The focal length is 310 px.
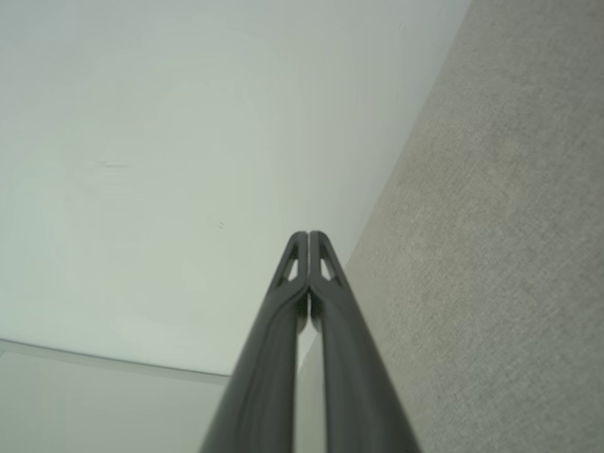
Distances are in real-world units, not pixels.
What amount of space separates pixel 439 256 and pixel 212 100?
451 mm

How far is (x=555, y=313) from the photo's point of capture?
148 mm

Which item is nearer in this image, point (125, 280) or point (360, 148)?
point (360, 148)

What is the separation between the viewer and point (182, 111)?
53.0 centimetres

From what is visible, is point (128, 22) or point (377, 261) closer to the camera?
point (377, 261)

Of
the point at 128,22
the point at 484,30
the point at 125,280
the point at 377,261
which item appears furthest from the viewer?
the point at 125,280

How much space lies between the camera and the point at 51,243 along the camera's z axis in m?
0.660

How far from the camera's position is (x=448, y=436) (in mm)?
195

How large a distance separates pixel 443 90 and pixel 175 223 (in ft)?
1.778

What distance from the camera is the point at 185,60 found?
49.1cm

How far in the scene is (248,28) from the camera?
473 millimetres

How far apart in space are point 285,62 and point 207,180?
0.254 meters

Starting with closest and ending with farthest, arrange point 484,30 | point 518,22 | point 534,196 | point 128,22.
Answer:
point 534,196, point 518,22, point 484,30, point 128,22

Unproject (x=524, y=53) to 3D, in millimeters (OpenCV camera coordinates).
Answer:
(152, -118, 202)

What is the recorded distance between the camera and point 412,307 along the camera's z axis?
0.265 meters

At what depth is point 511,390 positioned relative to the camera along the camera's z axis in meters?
0.161

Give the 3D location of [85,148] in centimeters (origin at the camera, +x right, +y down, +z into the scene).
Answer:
(-39.3, -14.3, 55.5)

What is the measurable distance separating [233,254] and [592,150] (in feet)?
2.049

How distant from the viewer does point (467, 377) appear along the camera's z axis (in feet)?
0.624

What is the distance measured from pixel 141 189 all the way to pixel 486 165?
0.586 metres

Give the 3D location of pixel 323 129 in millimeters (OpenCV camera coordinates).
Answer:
(39, -173, 549)

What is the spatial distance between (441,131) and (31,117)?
656mm
